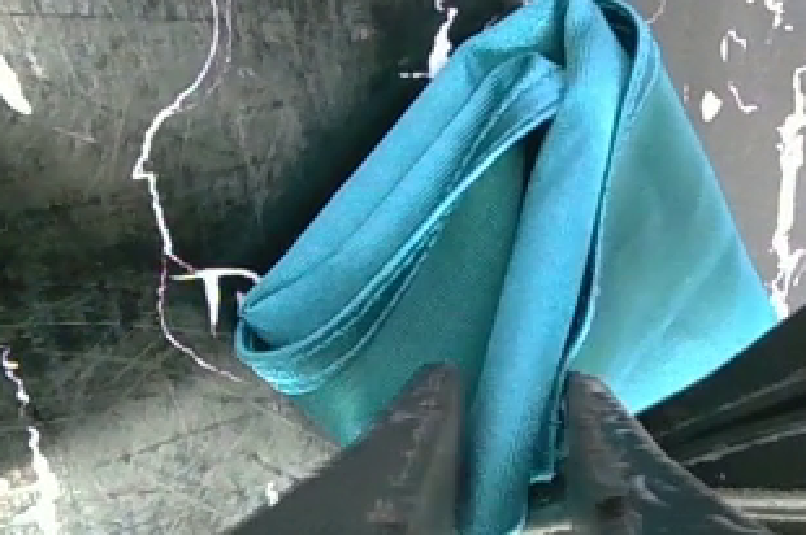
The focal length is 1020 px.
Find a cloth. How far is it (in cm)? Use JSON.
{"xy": [536, 229], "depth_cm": 15.3}
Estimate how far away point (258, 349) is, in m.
0.149
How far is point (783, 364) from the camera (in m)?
0.145
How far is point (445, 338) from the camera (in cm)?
15.4
